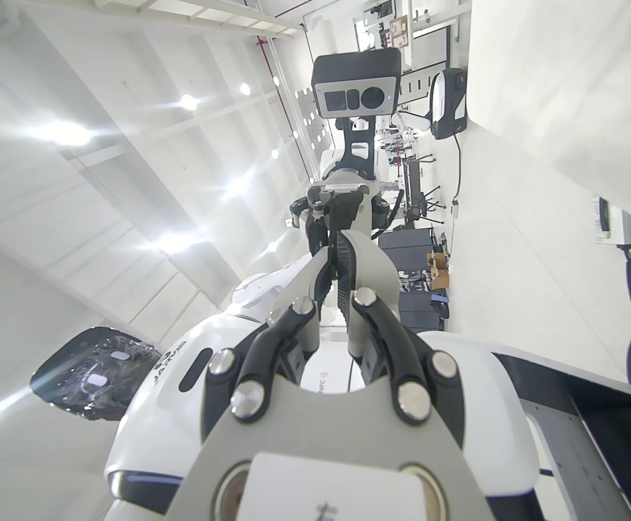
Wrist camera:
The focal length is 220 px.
**Question:** Give the depth of point column 438, row 69 relative to the camera. (in metres)
**Answer:** 2.78 meters.

**Question:** Give the depth of point column 429, row 60 relative to the camera. (in metres)
**Answer:** 2.73 meters.

**Question:** Give the depth of point column 465, row 164 relative to the camera. (in metres)
**Answer:** 2.65 meters.

**Question:** Give the depth of point column 182, row 357 relative to the camera. (in metres)
**Answer:** 0.38 meters.

**Question:** Give the depth of point column 208, row 414 relative to the camera. (in metres)
**Answer:** 0.06 meters.

**Question:** Give the depth of point column 449, row 269 relative to the camera. (in metres)
**Answer:** 4.07 meters.

